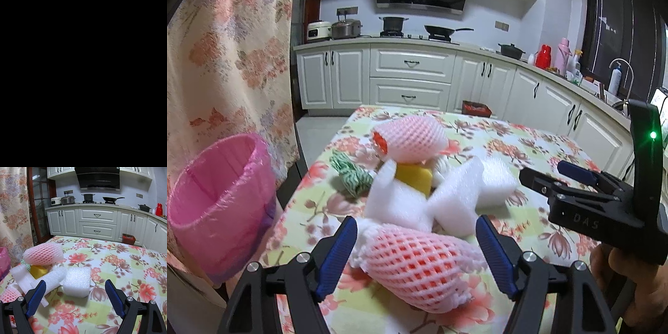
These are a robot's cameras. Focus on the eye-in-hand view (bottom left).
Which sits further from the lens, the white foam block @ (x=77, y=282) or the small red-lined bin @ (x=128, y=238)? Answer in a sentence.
Out of the small red-lined bin @ (x=128, y=238) and the white foam block @ (x=77, y=282), the one further from the camera is the small red-lined bin.
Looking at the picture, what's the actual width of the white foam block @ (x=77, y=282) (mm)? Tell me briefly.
In reality, the white foam block @ (x=77, y=282) is 61 millimetres wide.
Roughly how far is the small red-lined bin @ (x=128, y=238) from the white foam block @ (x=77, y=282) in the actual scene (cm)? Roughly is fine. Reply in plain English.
Straight-line distance, the small red-lined bin @ (x=128, y=238) to the white foam block @ (x=77, y=282): 142 centimetres.
